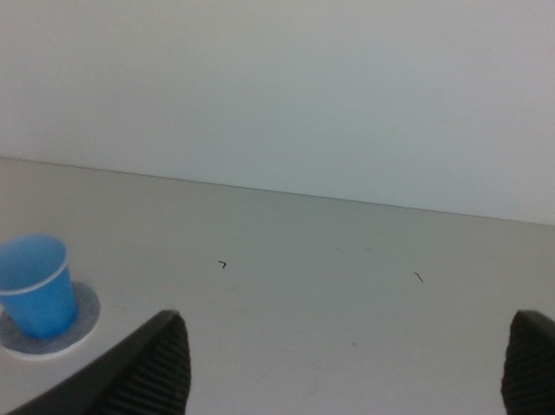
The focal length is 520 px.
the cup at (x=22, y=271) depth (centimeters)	45
